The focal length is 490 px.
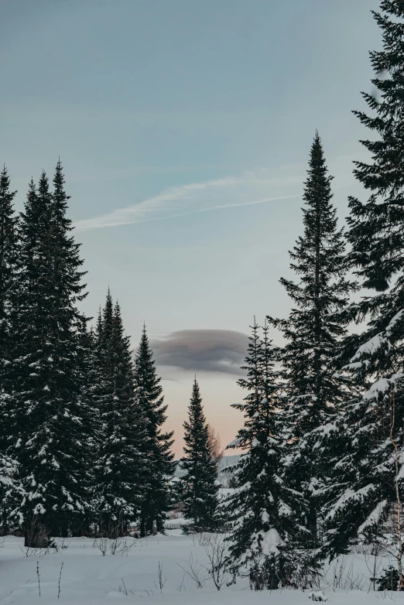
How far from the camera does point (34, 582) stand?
42.5 feet

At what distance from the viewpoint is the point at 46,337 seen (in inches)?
955

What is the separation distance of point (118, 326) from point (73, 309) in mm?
11899

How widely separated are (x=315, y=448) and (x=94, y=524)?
85.1 ft

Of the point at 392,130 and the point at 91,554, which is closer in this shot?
the point at 392,130

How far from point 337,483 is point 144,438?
23374 mm

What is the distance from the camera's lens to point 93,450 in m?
32.6

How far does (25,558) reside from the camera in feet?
53.2

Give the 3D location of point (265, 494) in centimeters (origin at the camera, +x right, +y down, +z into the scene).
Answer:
(188, 566, 1431)

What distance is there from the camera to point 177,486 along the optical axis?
139 feet

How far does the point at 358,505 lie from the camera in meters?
12.2

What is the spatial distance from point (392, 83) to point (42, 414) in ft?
67.8

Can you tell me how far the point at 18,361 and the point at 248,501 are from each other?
566 inches

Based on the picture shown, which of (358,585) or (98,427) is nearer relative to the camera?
(358,585)

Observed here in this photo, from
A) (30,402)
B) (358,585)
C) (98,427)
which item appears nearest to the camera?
(358,585)

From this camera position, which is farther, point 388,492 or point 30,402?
point 30,402

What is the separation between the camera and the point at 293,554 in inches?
523

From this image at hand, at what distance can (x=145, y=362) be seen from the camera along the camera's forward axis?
40.1 meters

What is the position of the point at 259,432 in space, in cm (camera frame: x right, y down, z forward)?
(179, 405, 1509)

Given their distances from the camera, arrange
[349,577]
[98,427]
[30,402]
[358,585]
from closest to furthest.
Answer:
[358,585] → [349,577] → [30,402] → [98,427]

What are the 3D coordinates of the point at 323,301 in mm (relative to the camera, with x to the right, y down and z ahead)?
(5588, -54, 22422)

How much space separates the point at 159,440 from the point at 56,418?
55.6ft

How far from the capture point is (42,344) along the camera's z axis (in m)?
24.1
